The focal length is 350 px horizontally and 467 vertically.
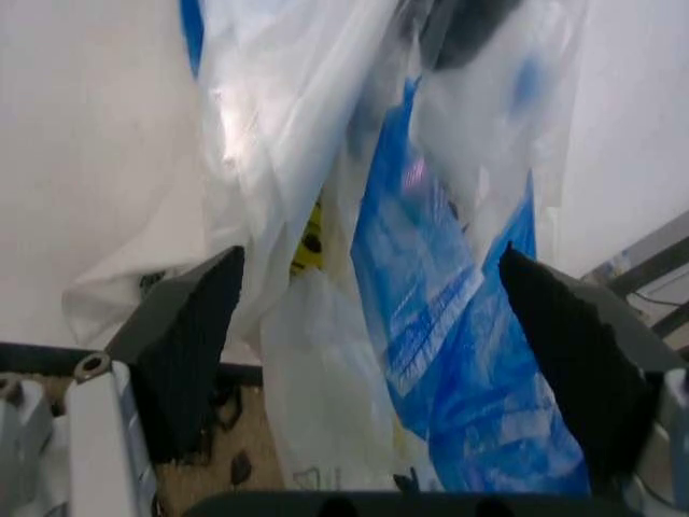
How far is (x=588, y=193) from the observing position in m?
0.402

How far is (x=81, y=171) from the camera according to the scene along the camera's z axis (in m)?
0.255

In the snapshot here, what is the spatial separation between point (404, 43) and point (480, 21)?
4.2 centimetres

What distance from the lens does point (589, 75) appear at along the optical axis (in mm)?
281

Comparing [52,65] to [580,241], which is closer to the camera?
[52,65]

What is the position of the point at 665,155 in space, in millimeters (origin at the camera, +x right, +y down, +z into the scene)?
(355, -86, 380)

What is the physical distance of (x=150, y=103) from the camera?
0.229 meters

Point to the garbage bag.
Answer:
(431, 269)

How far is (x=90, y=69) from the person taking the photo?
0.207m

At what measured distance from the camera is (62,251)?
308 millimetres

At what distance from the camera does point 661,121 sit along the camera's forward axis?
0.337 meters

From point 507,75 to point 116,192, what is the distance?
28.9 centimetres

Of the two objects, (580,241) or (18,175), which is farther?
(580,241)

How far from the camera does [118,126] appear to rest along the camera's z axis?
0.236 meters

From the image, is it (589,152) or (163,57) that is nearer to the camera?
(163,57)

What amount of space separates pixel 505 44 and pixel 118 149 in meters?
0.261

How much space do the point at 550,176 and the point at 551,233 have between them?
109mm

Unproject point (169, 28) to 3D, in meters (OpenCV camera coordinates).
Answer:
(-0.099, -0.100, 0.200)
